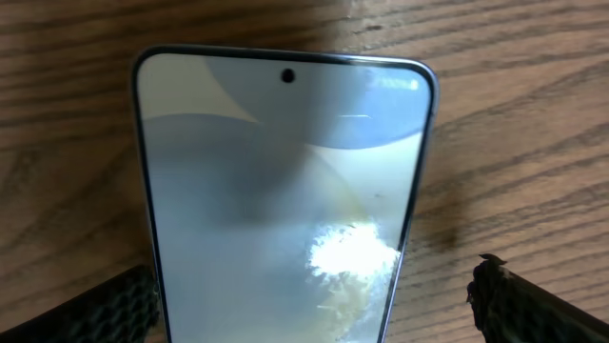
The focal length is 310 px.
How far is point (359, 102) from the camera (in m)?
0.08
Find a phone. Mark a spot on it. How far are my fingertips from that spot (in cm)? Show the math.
Where the fingertips would meet: at (302, 281), depth ≈ 9.5 cm
Phone: at (284, 133), depth ≈ 8.3 cm
Forward = object depth − fingertip depth = 8.3 − 9.5 = -1.2 cm
Right of the fingertips ≈ -0.5 cm
Down from the fingertips ≈ -4.4 cm
Distance = √(forward² + right² + down²) = √((-1.2)² + (-0.5)² + (-4.4)²) = 4.6 cm
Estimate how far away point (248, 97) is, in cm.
7.9
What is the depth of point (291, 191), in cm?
8.9
